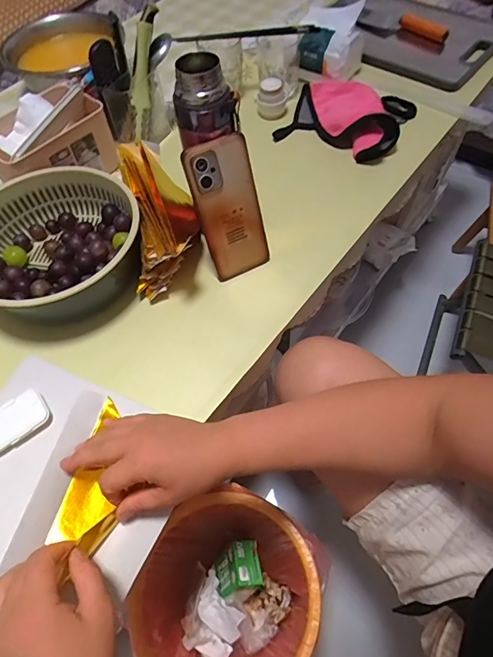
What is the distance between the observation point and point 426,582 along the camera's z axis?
0.421 metres

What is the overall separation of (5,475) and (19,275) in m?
0.250

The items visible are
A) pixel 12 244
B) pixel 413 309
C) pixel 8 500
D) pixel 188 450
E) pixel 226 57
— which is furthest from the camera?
pixel 413 309

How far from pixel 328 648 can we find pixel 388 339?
822 mm

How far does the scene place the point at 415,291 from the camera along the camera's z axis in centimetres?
120.2

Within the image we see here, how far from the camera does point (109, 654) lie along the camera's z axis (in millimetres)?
300

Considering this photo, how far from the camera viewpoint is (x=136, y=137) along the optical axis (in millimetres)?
651

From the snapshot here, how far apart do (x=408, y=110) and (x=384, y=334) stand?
0.700 metres

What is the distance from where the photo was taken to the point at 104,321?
1.714ft

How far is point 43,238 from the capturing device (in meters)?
0.582

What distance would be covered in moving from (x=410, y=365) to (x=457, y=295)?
330 mm

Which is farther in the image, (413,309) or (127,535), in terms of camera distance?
(413,309)

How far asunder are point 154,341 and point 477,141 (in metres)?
1.253

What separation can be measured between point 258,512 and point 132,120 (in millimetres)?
639

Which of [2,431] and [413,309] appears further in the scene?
[413,309]

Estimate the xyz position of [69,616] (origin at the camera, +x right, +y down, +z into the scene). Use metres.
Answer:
(-0.129, 0.210, 0.296)

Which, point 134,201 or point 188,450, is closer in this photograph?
point 188,450

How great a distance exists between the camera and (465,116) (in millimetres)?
686

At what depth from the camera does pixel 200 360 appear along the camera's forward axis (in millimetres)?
492

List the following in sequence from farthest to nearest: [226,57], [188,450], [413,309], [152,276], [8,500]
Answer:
1. [413,309]
2. [226,57]
3. [152,276]
4. [8,500]
5. [188,450]

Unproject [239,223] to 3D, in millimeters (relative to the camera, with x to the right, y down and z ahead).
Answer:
(-8, -128, 498)

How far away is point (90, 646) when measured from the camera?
0.963ft

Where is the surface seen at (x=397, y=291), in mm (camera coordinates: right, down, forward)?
(449, -110, 1207)
